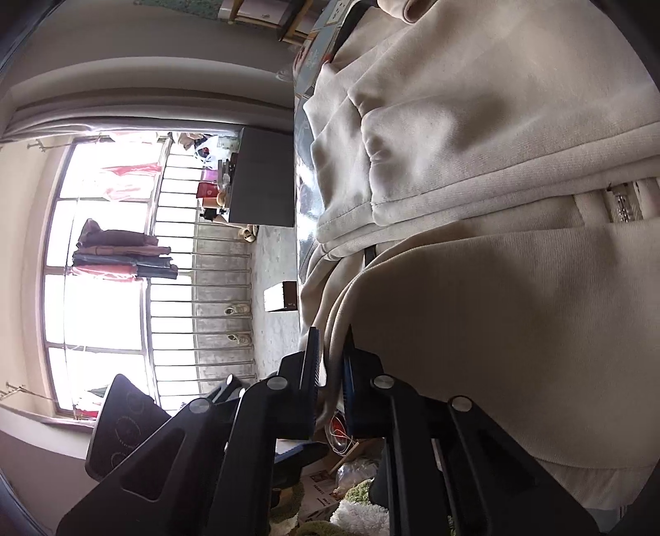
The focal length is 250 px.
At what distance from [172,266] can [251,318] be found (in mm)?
1007

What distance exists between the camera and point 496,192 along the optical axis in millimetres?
94

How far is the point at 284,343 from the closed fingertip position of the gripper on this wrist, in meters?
1.750

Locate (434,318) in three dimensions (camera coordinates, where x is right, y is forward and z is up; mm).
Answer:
(53, 116, -22)

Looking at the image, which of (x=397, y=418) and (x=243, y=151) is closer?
(x=397, y=418)

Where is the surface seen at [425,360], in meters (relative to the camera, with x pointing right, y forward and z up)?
(0.051, 0.118, -0.045)

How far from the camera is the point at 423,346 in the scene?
0.389ft

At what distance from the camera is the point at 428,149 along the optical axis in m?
0.121

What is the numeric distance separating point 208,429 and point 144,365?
8.529 feet

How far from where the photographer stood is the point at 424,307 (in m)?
0.118

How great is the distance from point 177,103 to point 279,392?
1717 mm

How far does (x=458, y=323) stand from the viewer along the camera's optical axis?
110 mm

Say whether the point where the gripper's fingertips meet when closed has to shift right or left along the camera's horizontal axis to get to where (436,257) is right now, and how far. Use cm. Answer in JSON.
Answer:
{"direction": "right", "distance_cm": 5.1}

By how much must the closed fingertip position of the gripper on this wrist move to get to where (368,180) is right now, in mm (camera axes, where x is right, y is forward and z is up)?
(26, 27, 96)

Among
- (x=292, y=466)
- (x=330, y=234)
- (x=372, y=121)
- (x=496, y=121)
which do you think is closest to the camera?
(x=496, y=121)

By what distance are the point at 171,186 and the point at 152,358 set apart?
169.2 centimetres

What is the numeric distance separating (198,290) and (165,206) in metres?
0.903

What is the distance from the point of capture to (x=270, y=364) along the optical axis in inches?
79.92

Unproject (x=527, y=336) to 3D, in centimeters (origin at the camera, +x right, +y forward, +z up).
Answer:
(8.8, 8.4, -2.8)

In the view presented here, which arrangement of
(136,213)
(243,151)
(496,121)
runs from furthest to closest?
(136,213) → (243,151) → (496,121)

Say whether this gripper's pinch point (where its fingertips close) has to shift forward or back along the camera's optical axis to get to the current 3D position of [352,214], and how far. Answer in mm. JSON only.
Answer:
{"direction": "forward", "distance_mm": 45}

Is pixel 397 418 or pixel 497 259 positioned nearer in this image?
pixel 397 418

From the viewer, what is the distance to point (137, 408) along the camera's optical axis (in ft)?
0.463

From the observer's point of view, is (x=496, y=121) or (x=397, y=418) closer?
(x=397, y=418)

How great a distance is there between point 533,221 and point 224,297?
8.405ft

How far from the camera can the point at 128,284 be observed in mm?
1836

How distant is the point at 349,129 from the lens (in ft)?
0.573
